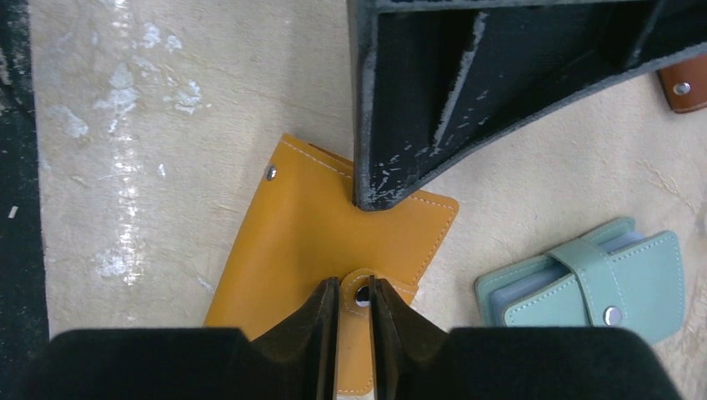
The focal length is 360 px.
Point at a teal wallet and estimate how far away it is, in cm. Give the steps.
Location: (604, 281)
Edge pixels: (508, 266), (683, 285)
Size in the image = √((683 - 508)² + (285 - 266)²) = 176 px
True size ≈ 9.3 cm
Distance from the camera = focal length · true size / size in the image = 360 · 9.3 / 176 = 19.0 cm
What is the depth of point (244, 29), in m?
0.146
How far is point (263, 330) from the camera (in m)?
0.085
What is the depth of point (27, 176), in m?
0.137
